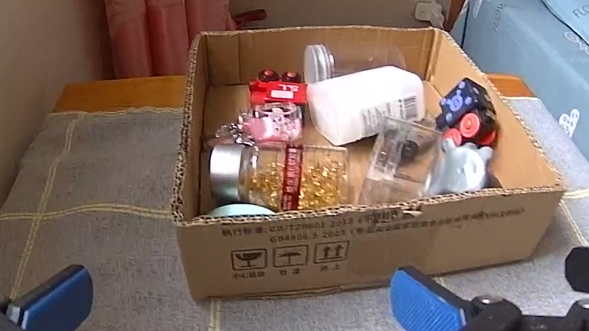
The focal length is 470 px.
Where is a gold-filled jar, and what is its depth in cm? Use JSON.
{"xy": [276, 176], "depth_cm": 30.6}
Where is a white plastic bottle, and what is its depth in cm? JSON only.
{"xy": [348, 106], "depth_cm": 35.3}
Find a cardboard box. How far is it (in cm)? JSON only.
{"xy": [348, 246], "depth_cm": 26.3}
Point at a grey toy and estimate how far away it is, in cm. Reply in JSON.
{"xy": [459, 171], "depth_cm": 27.1}
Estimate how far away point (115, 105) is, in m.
0.475
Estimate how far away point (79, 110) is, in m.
0.474
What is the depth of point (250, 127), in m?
0.376
